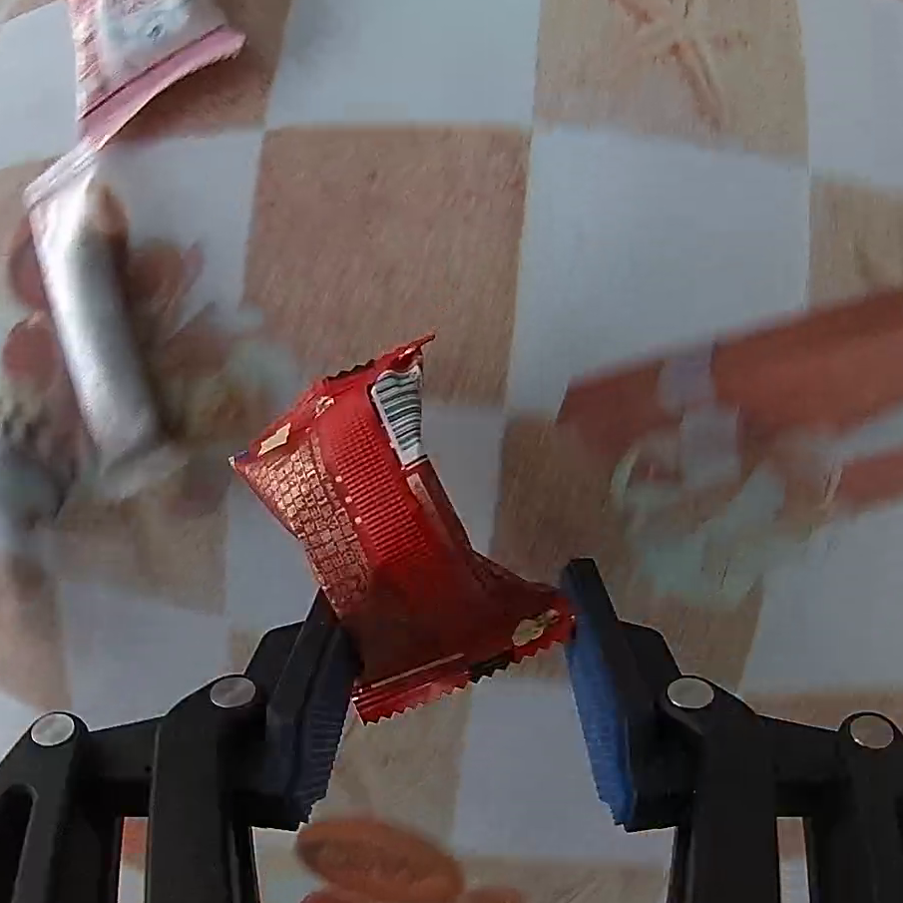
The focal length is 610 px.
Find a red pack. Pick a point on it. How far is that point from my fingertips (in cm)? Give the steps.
Where the fingertips would meet: at (464, 581), depth ≈ 12.9 cm
Red pack: at (436, 616), depth ≈ 9.9 cm
Ahead = object depth - fingertip depth = 9.9 - 12.9 = -3.0 cm
Right of the fingertips ≈ -0.5 cm
Down from the fingertips ≈ -0.2 cm
Total distance = sqrt(ahead^2 + right^2 + down^2) = sqrt((-3.0)^2 + (-0.5)^2 + (-0.2)^2) = 3.0 cm
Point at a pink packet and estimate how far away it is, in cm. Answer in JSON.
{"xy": [143, 8], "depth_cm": 15.4}
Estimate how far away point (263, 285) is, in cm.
17.5
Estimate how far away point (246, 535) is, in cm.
18.3
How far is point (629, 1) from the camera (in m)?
0.152
